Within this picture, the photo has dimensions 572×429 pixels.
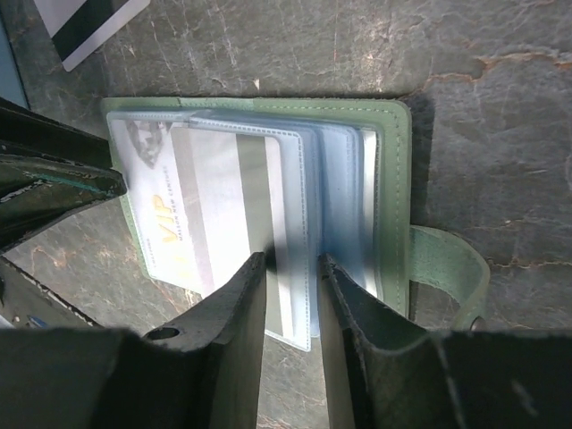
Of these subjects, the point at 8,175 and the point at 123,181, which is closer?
the point at 8,175

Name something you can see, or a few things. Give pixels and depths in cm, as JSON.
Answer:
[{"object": "striped card", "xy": [231, 201], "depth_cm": 15.2}]

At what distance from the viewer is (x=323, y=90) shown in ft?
0.42

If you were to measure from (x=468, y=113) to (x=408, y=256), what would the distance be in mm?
49

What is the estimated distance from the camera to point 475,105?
0.10 metres

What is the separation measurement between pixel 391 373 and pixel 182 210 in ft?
0.48

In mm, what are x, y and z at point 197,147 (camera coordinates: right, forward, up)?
(-34, 152, 26)

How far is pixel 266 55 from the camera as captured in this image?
0.447ft

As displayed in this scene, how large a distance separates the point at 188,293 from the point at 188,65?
128 mm

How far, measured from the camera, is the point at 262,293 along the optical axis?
0.407ft

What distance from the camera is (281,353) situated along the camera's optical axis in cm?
19.8

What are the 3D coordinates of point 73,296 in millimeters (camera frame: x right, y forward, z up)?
(-186, 341, -72)

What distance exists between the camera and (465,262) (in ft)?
0.39

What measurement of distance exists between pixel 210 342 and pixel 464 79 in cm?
9.3

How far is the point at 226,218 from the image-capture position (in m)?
0.16

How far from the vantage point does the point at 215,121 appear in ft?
0.47

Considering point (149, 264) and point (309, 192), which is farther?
point (149, 264)

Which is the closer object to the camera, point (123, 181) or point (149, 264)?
point (123, 181)
